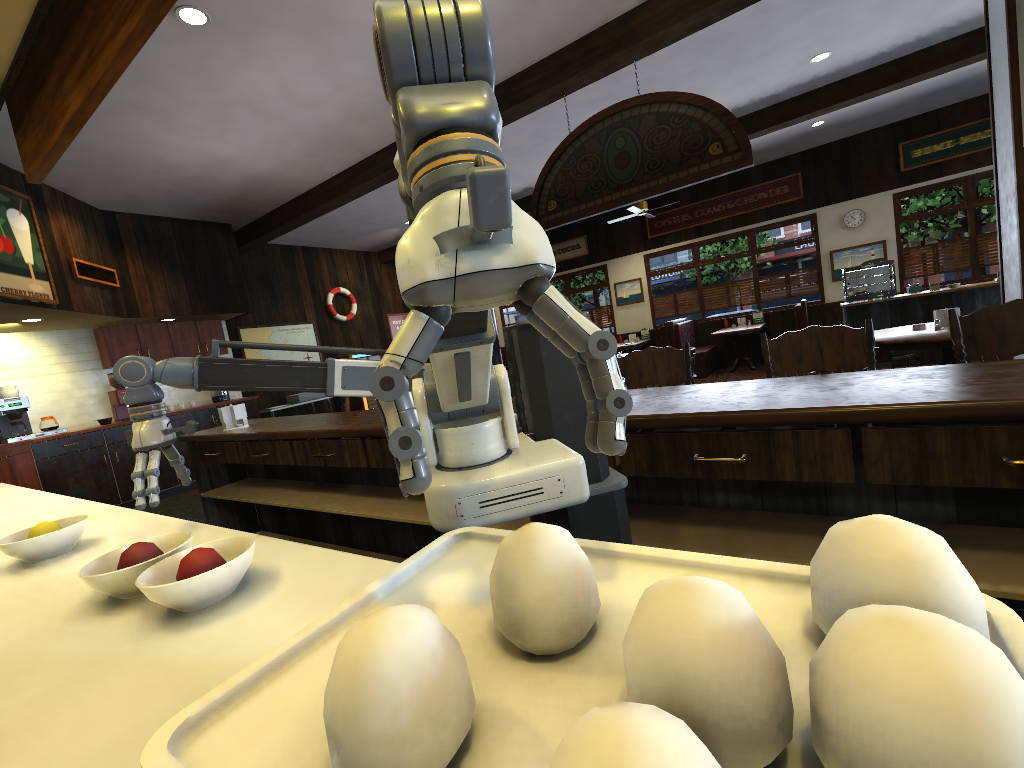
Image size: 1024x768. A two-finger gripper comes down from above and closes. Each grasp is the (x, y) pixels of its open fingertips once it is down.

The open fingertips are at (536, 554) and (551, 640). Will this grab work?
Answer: Yes

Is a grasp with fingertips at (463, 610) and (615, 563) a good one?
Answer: Yes

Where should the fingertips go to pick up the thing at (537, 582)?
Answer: [[462, 601], [624, 578]]

